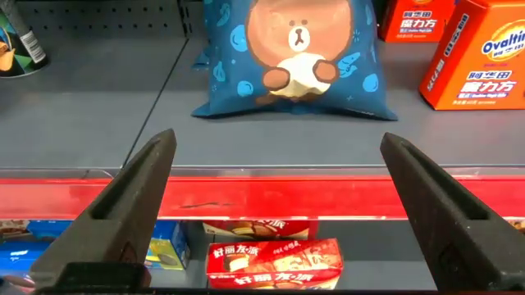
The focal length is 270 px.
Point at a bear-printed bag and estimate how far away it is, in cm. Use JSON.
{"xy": [296, 56], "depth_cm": 22.6}
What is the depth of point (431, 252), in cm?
8.7
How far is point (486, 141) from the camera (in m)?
0.252
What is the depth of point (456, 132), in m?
0.261
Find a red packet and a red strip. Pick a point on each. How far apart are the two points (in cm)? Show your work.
Red packet: pixel (275, 258), depth ≈ 48.8 cm
Red strip: pixel (279, 197), depth ≈ 23.3 cm
Difference in the image plane ≈ 16.0 cm
Depth difference = 48.8 − 23.3 = 25.5 cm
Straight-line distance = √(difference in the image plane² + depth difference²) = √(16.0² + 25.5²) = 30.1 cm
